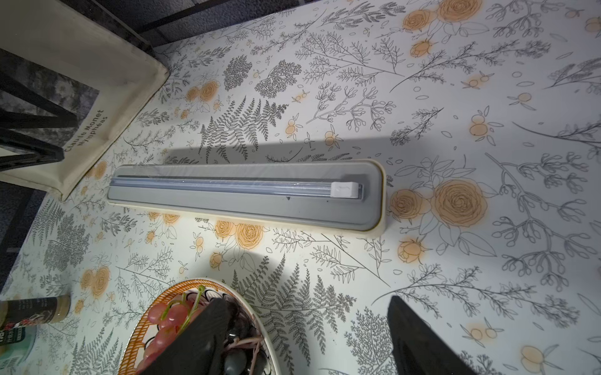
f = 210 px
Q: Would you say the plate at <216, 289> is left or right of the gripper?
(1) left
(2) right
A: 1
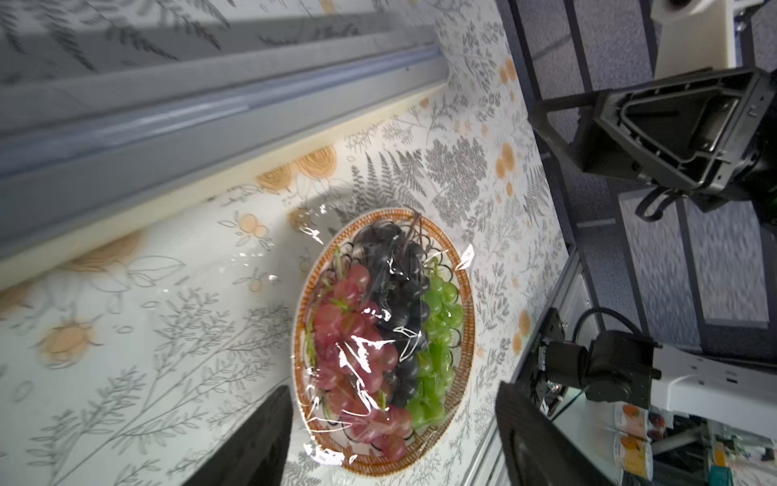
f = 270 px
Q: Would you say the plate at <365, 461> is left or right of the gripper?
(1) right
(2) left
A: 2
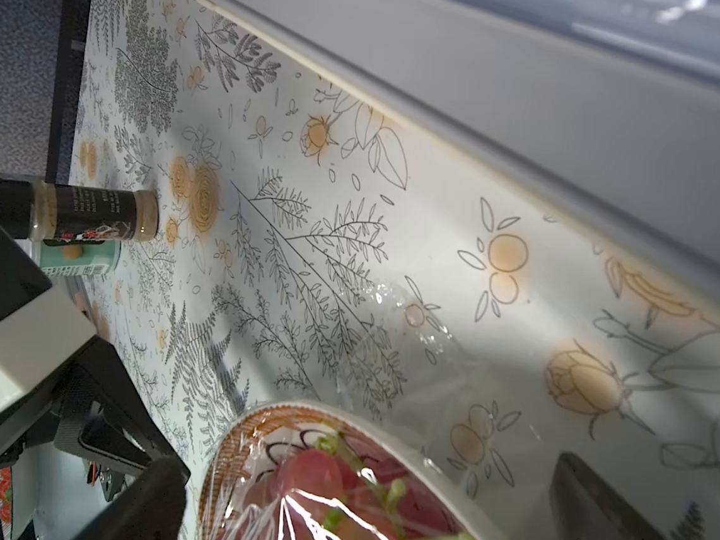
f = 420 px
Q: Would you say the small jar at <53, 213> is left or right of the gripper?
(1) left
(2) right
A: 1
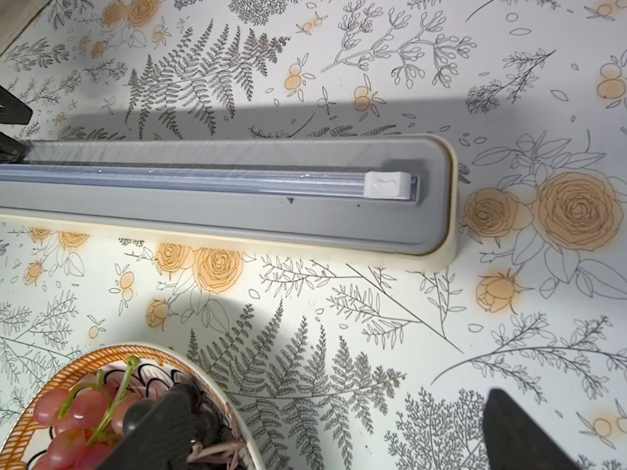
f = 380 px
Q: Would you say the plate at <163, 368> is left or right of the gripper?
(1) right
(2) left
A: 2
